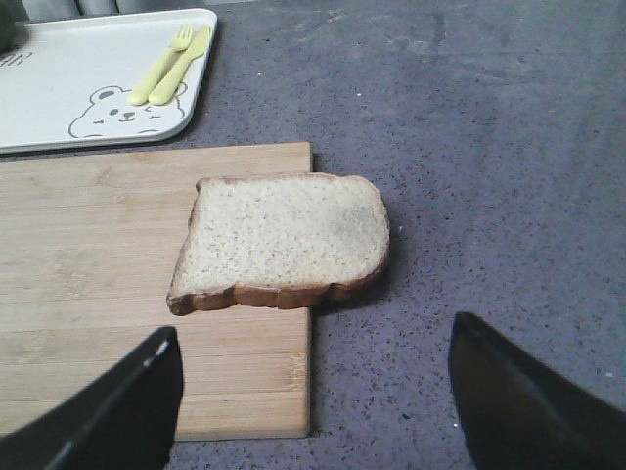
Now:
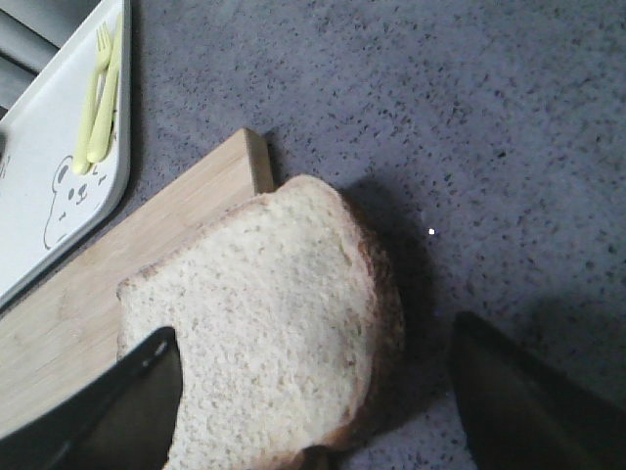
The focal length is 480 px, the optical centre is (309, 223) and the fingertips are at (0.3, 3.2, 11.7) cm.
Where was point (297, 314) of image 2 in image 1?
[341, 232]
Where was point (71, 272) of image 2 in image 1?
[118, 159]
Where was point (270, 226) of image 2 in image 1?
[332, 190]
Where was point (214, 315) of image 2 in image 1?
[282, 217]
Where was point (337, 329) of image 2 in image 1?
[363, 244]
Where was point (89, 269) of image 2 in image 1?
[142, 164]
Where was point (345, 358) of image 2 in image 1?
[364, 256]
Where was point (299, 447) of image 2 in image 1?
[329, 282]
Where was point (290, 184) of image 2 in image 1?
[351, 177]
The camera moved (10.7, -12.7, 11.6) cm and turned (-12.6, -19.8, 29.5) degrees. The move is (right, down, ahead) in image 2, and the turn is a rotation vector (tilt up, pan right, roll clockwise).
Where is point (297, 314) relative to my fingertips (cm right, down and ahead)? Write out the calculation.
Match in image 1: (341, 232)
Lens distortion: small
Corrected for the turn = (341, 232) rotated by (12.6, 19.8, -29.5) degrees = (486, 60)
Shift in y = 60 − 314 = -254 px
Pixels from centre = 60 − 223 = -163 px
Depth = (focal length × move down − pixels from centre × move ahead) ÷ shift = (480 × (-12.7) − (-163) × 11.6) ÷ (-254) = (-6096 − (-1890.8)) ÷ (-254) = -4205.2 ÷ (-254) = 16.6 cm
Right of the camera = (x − centre x) × depth ÷ focal length = (297 − 309) × 16.6 ÷ 480 = -0.4 cm
Down from the camera = (y − centre y) × depth ÷ focal length = (314 − 223) × 16.6 ÷ 480 = 3.1 cm
Offset = (right, down, depth) − fingertips = (-0.4, 3.1, 16.6) − (0.3, 3.2, 11.7) = (-0.7, -0.1, 4.9) cm
Between the fingers? no
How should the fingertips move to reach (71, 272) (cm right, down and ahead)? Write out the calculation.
Match in image 1: (118, 159)
Lens distortion: small
Corrected for the turn = (118, 159) rotated by (12.6, 19.8, -29.5) degrees = (251, 119)
Shift in x = 251 − 71 = 180 px
Pixels from centre = 251 − 309 = -58 px
Depth = (focal length × move right − pixels from centre × move ahead) ÷ shift = (480 × 10.7 − (-58) × 11.6) ÷ 180 = (5136 − (-672.8)) ÷ 180 = 5808.8 ÷ 180 = 32.3 cm
Right of the camera ≈ -15.8 cm
Down from the camera ≈ 3.2 cm
Offset = (right, down, depth) − fingertips = (-15.8, 3.2, 32.3) − (0.3, 3.2, 11.7) = (-16.1, 0.0, 20.6) cm
Between the fingers? no
